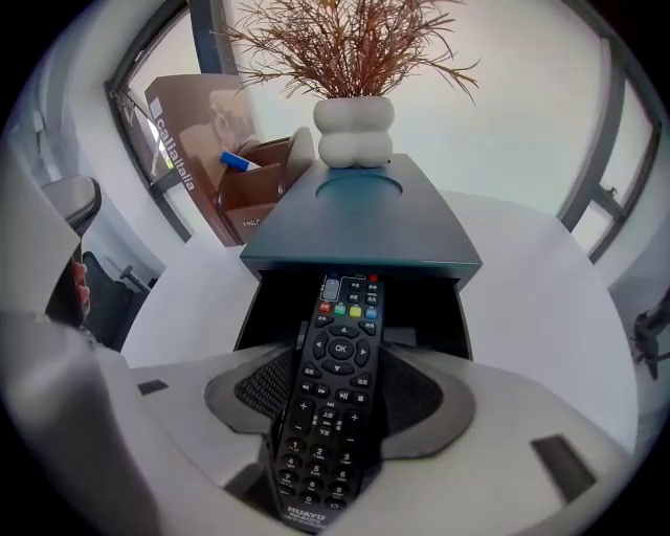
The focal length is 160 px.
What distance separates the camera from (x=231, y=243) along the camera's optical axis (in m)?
0.215

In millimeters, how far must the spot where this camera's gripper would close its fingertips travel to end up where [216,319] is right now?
140

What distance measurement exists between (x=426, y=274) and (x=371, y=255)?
0.034m

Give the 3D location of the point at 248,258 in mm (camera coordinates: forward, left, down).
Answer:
(94, 57, -6)

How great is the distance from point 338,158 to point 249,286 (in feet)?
0.609

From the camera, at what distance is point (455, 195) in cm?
25.6

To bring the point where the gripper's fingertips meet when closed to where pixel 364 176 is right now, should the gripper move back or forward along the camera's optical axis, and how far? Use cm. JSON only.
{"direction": "forward", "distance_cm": 5.1}

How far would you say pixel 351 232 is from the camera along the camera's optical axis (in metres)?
0.098

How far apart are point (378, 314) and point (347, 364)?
0.121 ft

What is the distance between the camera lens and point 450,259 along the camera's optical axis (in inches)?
2.96

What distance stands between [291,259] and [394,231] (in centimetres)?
6.5

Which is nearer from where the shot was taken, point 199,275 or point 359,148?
point 359,148

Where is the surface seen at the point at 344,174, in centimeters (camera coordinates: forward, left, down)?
(16.7, -0.9, -10.6)

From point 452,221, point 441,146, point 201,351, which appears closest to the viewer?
point 452,221

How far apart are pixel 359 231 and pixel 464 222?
0.215 metres

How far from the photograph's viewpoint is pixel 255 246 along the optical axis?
9.9 centimetres

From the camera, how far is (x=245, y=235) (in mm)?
203

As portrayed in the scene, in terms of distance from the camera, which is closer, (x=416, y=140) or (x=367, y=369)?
(x=367, y=369)

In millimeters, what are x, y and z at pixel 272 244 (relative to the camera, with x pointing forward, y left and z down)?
(99, 42, -15)

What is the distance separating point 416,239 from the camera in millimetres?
88

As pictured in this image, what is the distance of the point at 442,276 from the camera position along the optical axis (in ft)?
0.268

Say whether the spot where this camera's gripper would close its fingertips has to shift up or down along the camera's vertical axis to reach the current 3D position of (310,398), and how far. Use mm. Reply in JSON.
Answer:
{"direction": "down", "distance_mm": 23}

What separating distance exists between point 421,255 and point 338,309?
5.9 centimetres

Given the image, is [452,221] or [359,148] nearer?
[452,221]

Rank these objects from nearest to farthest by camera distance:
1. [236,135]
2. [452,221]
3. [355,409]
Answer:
[355,409] → [452,221] → [236,135]

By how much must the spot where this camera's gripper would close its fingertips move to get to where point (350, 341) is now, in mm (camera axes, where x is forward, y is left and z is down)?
(-15, -15, -7)

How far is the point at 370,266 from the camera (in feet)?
0.277
